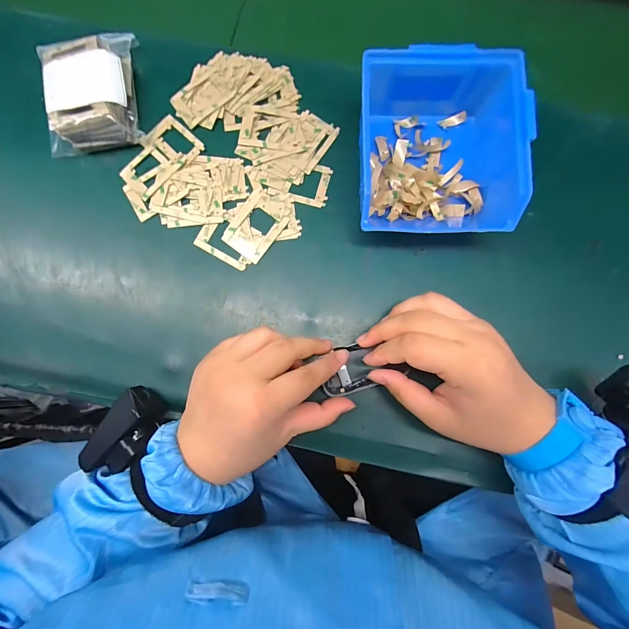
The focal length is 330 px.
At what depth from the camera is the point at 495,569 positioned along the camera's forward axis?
14.13 inches

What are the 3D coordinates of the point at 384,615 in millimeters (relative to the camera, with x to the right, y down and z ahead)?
(41, 176, 194)

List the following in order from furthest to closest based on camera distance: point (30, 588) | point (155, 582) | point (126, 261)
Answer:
point (126, 261) → point (30, 588) → point (155, 582)

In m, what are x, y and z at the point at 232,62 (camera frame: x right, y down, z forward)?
(-0.078, -0.241, 0.318)

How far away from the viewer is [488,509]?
38.2 centimetres

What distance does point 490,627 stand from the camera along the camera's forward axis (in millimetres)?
190

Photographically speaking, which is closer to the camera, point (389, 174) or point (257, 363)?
point (257, 363)

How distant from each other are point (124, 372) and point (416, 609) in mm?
275

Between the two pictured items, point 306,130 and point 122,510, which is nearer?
point 122,510

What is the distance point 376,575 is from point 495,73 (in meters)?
0.378

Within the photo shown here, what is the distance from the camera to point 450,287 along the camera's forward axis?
11.98 inches

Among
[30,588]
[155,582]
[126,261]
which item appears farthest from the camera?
[126,261]

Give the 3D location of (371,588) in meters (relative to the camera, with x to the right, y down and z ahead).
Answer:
(0.035, 0.170, 0.206)

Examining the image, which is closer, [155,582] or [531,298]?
[155,582]

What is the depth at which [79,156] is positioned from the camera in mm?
315

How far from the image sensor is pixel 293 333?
0.956 ft

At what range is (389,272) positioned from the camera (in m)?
0.297

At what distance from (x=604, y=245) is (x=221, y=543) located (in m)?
0.394

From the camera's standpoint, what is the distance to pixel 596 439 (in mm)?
218

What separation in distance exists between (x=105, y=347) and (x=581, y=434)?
370mm

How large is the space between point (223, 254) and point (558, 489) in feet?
1.006

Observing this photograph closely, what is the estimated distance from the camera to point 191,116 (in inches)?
12.28

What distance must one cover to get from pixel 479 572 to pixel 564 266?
32.0 cm
